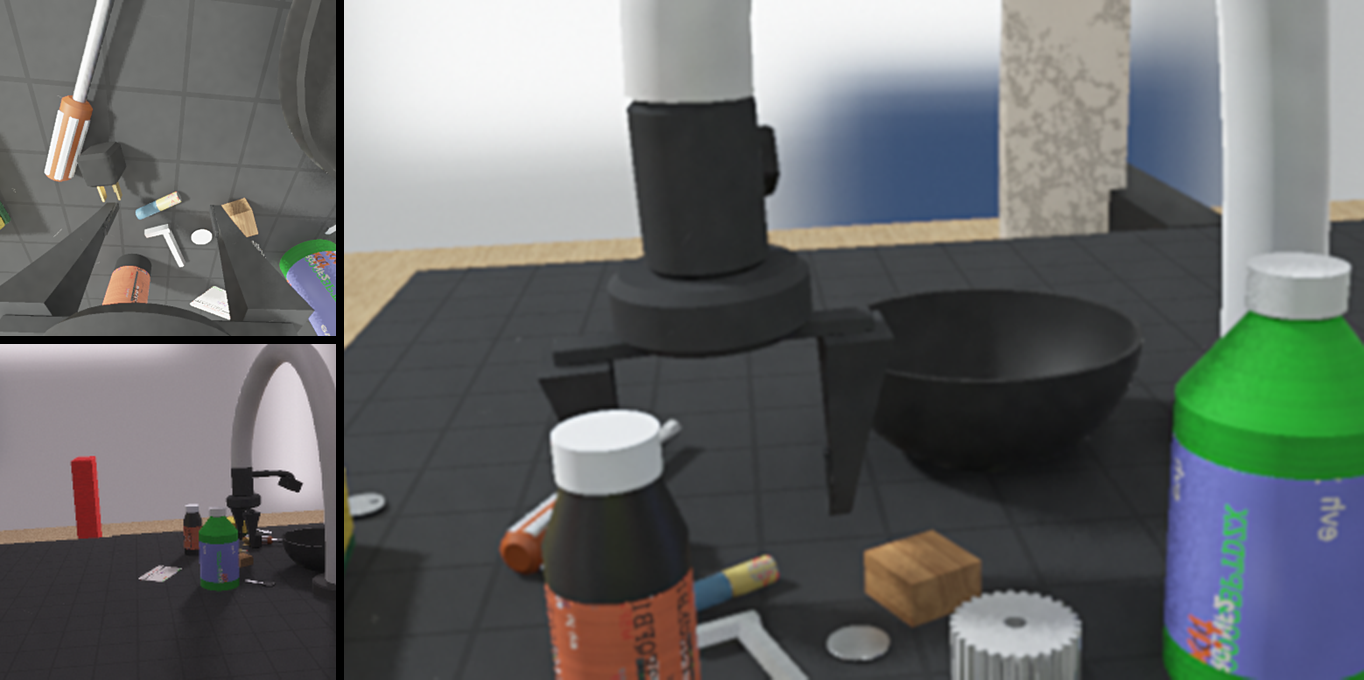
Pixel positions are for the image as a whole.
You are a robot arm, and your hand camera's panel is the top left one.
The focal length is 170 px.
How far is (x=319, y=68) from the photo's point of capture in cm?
10.9

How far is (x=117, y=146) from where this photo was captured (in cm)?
13.4

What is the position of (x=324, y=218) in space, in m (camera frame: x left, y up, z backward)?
(-0.163, -0.053, -0.170)

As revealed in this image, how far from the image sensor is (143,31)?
0.11m

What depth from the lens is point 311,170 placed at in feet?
0.48

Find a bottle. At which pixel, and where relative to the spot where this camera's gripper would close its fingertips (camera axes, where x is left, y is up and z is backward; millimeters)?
(129, 280), offset (35, -81, -34)

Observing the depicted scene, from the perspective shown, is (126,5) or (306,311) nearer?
(306,311)

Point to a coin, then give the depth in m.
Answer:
(201, 236), 0.184 m

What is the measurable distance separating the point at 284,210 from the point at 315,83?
11.6 cm

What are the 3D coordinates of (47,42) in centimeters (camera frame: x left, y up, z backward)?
(7.6, 7.9, -11.5)

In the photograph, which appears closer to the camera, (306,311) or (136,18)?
(306,311)

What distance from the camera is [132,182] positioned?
15.9 centimetres

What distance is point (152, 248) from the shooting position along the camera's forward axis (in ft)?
0.65

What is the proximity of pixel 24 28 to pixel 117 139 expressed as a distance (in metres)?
0.08

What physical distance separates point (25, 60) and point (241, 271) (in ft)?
0.59

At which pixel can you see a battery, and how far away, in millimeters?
[159,206], 157 millimeters

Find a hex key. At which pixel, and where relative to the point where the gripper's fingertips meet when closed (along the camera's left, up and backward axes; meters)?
(170, 239), offset (-0.005, -0.043, -0.038)

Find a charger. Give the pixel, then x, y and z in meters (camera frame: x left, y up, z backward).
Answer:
(103, 166), at (0.043, 0.001, -0.118)

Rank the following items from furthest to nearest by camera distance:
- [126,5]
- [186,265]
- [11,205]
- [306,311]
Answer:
[186,265]
[11,205]
[126,5]
[306,311]

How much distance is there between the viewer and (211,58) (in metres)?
0.11

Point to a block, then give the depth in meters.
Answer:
(241,216), 0.150 meters

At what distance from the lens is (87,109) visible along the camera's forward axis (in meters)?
0.12
